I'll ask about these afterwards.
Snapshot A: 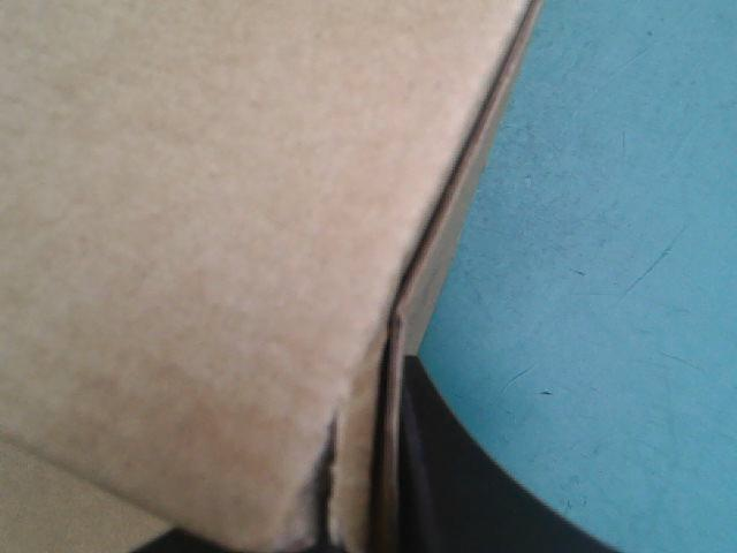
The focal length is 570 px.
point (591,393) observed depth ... 25 cm
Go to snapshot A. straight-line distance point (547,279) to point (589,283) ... 2 cm
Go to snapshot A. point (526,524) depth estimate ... 7 cm
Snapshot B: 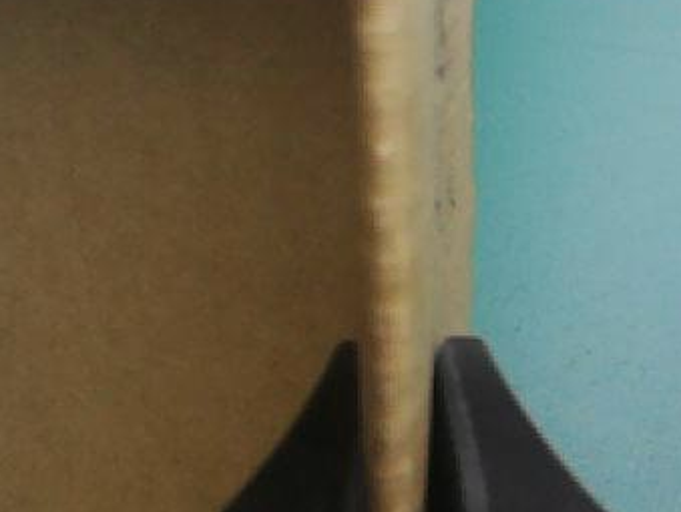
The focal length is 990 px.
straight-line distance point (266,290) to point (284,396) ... 2 cm
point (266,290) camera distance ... 20 cm
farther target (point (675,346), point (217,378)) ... point (675,346)
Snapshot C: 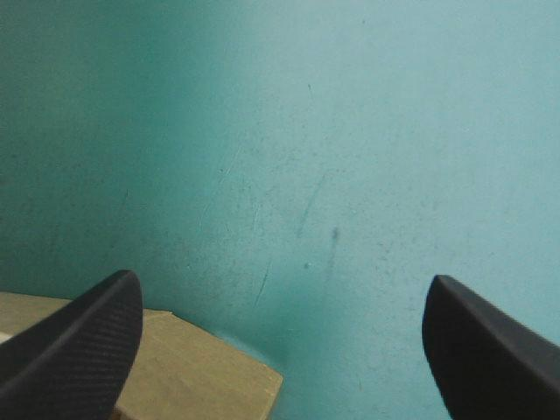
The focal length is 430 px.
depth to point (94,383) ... 10 cm
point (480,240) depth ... 37 cm
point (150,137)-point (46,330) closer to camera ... point (46,330)
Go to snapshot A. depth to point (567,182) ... 27 cm
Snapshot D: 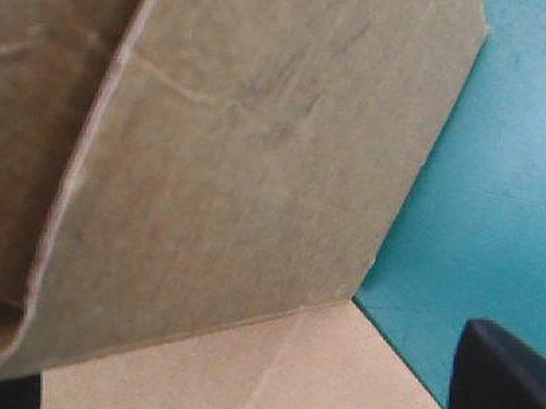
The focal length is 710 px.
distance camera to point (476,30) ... 22 cm
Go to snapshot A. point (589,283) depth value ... 26 cm
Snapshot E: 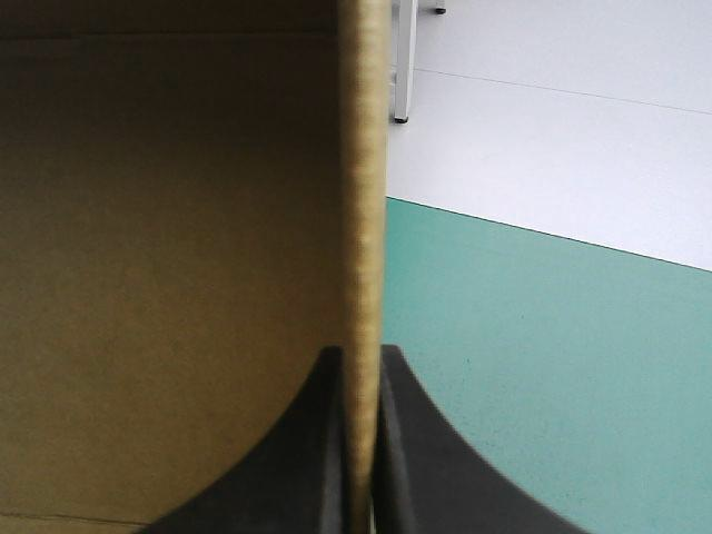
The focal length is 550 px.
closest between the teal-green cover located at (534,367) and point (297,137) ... point (297,137)
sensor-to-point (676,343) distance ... 59 cm
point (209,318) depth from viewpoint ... 19 cm
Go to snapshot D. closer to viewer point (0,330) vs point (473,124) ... point (0,330)
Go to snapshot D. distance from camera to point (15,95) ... 7 cm
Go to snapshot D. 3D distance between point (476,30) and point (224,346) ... 14 cm
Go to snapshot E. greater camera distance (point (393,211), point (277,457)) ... point (393,211)
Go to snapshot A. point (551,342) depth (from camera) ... 26 cm
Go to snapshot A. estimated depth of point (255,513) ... 7 cm
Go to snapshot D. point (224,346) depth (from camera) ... 27 cm
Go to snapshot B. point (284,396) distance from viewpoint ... 20 cm
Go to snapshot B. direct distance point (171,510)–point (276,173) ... 7 cm
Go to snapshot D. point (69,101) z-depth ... 8 cm
